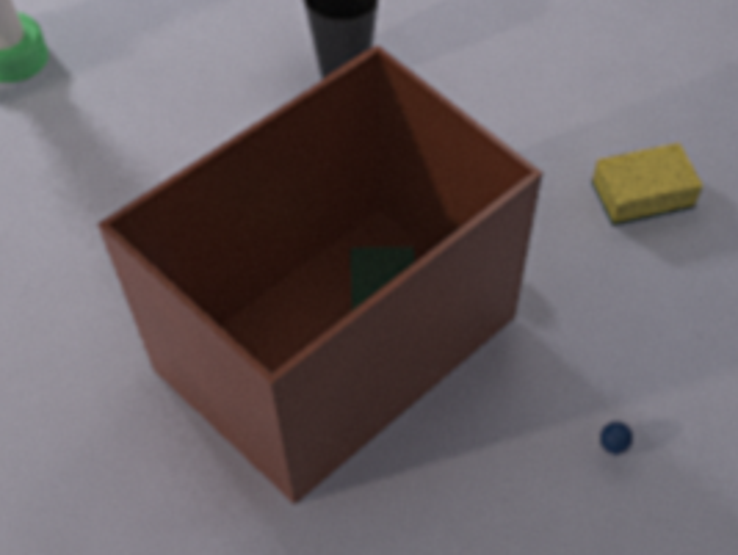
Q: What is the depth value of the surface at [200, 120]? Report lengths in cm.
A: 122.8 centimetres.
Q: how far away is the surface at [250, 169] from the camera in this shot
Report lengths in cm.
A: 94.7 centimetres.
Q: Find the distance between the cup at [341, 4] and the camera. Report lengths in cm.
A: 123.6 centimetres.
Q: Tell me the distance from the viewpoint to the sponge at [645, 183]. Report lengths in cm.
A: 112.4 centimetres.
Q: Depth to the surface at [410, 128], please. Report lengths in cm.
A: 100.7 centimetres.
